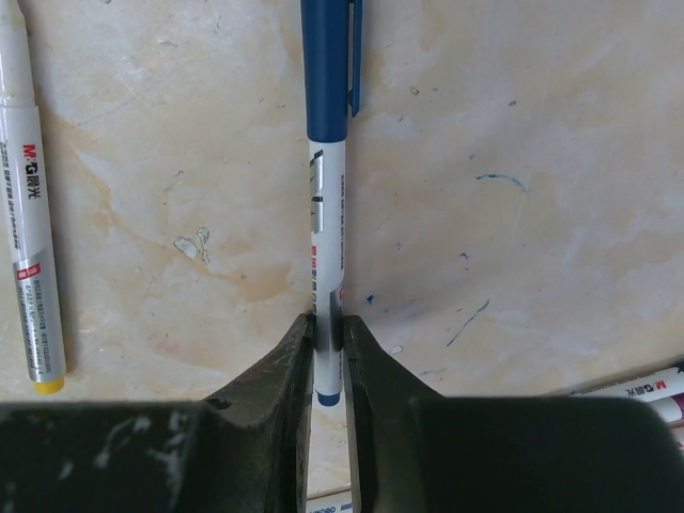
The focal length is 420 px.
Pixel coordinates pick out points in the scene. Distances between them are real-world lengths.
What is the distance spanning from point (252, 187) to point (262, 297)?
40mm

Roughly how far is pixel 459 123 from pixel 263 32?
59mm

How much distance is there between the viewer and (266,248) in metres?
0.136

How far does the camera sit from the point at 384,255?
140 millimetres

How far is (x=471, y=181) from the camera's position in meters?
0.129

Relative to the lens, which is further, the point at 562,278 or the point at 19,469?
the point at 562,278

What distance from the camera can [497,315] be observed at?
0.511 ft

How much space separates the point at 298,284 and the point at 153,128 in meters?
0.065

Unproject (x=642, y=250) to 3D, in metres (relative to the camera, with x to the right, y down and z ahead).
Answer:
(0.106, -0.003, 0.146)

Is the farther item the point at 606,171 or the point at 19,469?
the point at 606,171

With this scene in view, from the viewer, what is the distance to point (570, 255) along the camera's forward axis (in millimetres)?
145

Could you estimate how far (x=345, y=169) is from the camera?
125mm

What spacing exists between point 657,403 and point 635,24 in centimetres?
14.7

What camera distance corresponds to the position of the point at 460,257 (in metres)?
0.142

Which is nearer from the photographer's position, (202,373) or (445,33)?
(445,33)

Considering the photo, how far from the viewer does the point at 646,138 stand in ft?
0.414

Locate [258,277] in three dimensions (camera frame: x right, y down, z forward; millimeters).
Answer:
(-28, 6, 141)

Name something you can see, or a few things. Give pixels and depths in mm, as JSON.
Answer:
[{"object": "desk", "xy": [534, 160], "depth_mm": 128}, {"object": "white pen barrel", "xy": [326, 246], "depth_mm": 127}]
